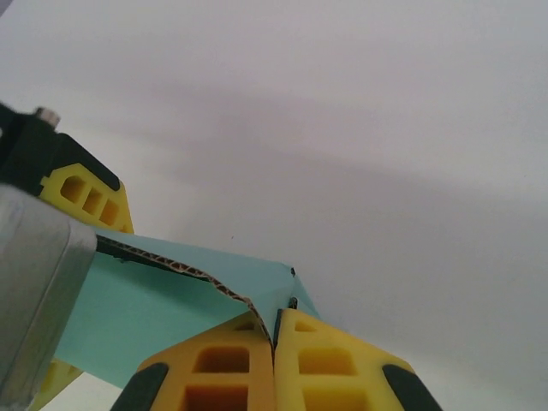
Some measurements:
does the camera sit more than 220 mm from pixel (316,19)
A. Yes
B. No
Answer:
A
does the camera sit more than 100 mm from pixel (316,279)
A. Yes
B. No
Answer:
A
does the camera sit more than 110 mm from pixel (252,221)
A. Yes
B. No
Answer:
A
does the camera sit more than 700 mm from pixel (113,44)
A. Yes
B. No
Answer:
B
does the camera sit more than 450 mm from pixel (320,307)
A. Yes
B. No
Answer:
B
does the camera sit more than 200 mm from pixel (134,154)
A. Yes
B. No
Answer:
A
